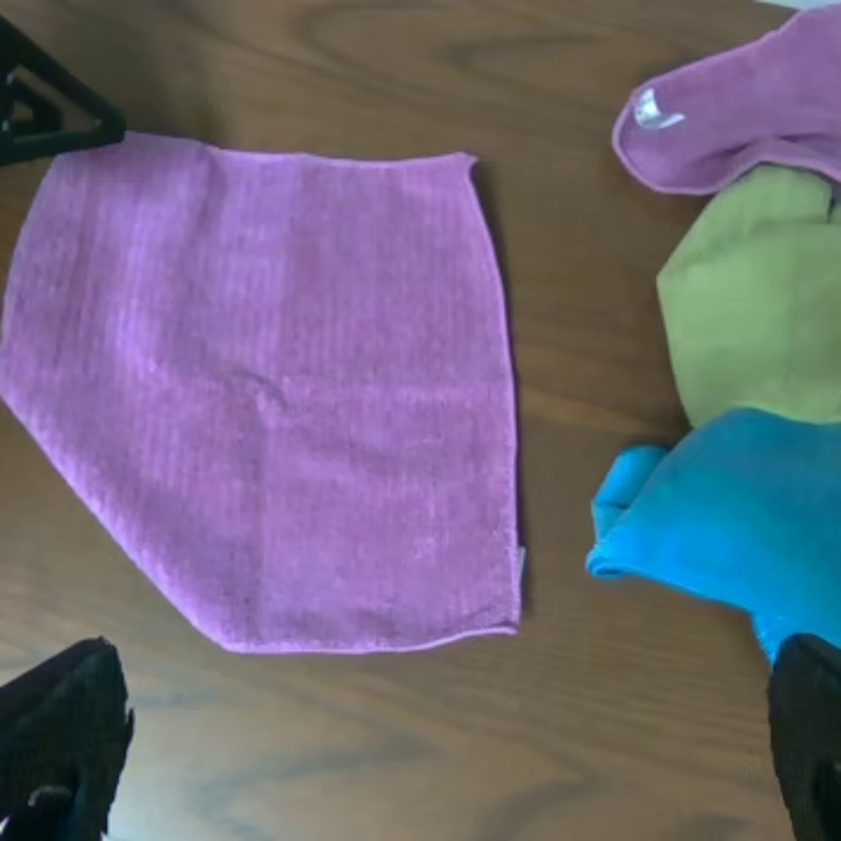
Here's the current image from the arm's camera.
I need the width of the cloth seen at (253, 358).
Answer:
28.2 centimeters.
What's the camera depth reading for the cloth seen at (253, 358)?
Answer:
43.5 centimeters.
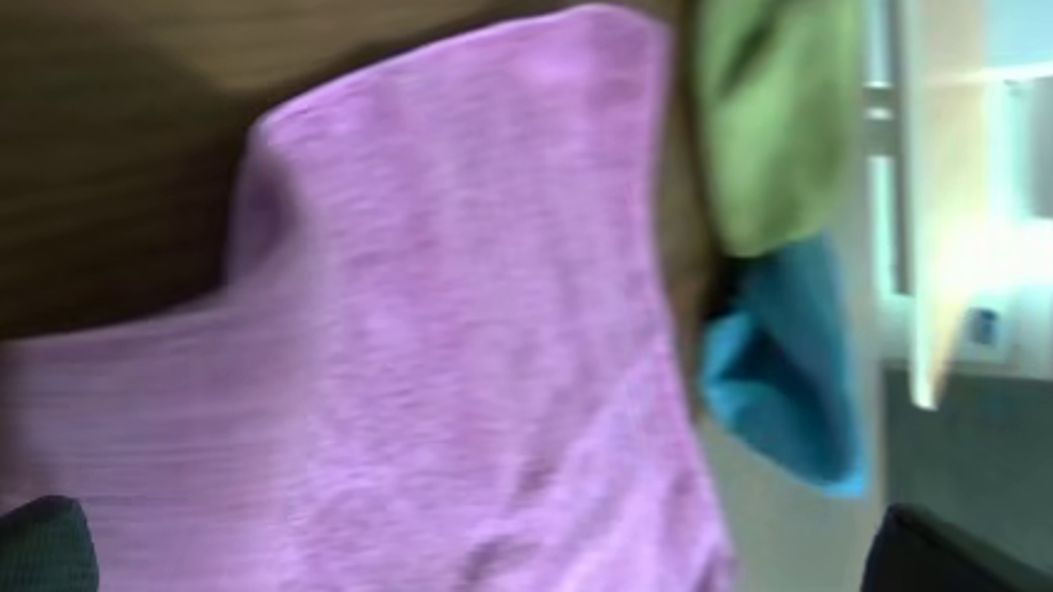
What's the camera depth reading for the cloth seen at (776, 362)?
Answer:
41.6 centimeters.
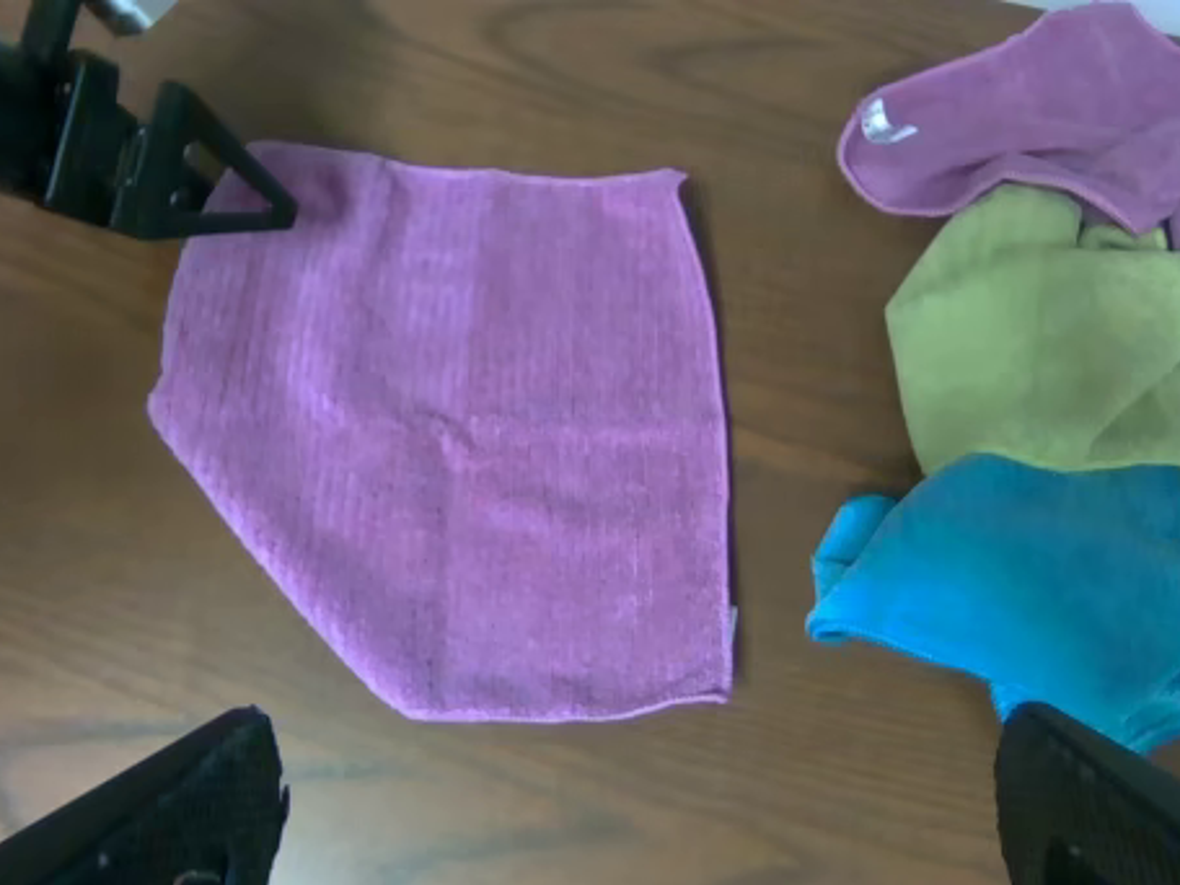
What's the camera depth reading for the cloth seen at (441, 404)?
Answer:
43.5 centimeters.
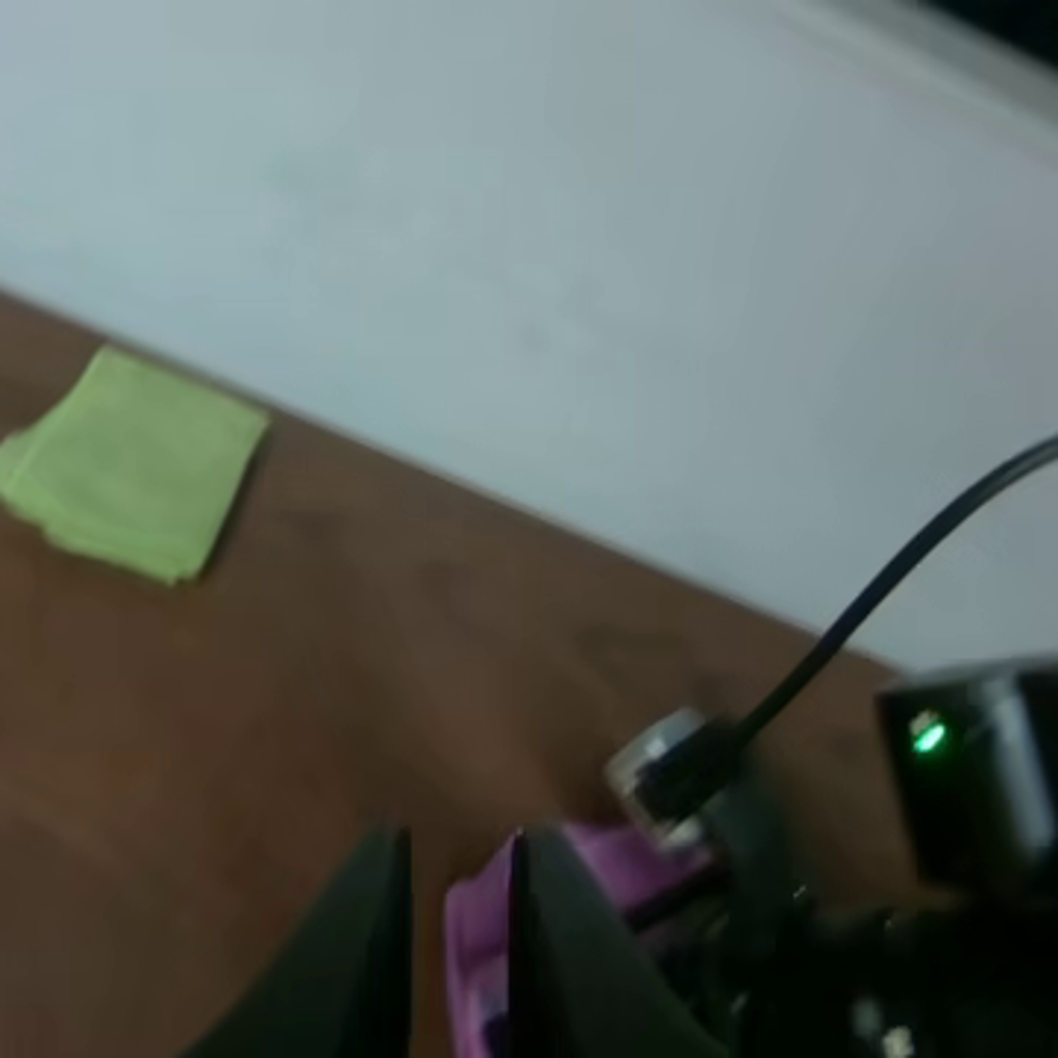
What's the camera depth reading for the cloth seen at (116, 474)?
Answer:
55.4 centimeters.
